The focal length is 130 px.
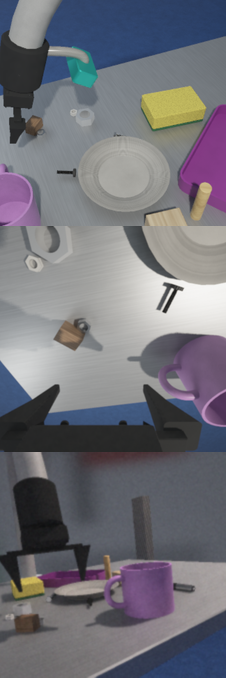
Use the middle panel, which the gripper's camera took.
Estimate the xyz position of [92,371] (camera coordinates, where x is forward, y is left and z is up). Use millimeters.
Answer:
(216, 35, -54)

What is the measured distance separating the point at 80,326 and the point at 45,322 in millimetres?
46

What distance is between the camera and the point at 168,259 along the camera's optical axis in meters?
0.12

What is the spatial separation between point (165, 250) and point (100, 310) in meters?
0.09

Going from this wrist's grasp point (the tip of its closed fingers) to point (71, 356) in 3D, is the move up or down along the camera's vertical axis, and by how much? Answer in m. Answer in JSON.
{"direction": "up", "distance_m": 0.024}

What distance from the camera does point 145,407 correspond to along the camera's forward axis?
5.280 feet

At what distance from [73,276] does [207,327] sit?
180mm

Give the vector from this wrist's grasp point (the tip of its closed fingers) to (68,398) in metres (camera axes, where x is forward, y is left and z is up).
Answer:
(0.116, 0.076, -0.065)

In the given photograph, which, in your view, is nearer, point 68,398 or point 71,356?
point 71,356

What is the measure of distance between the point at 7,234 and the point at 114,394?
261 millimetres

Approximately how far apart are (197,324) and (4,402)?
2.08 m

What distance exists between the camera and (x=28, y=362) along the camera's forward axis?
0.668 feet

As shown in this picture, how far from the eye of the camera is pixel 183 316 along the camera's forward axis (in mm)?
168

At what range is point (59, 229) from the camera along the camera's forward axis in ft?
0.35

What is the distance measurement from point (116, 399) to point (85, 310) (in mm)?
183

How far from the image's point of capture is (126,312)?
16.4cm

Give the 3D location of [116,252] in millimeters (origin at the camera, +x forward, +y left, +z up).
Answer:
(131, -4, 87)

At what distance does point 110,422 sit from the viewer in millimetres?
1778

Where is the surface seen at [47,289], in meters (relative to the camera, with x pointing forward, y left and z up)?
(0.148, 0.075, 0.056)

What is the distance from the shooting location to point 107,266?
137mm

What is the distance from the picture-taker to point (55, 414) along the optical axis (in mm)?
1665
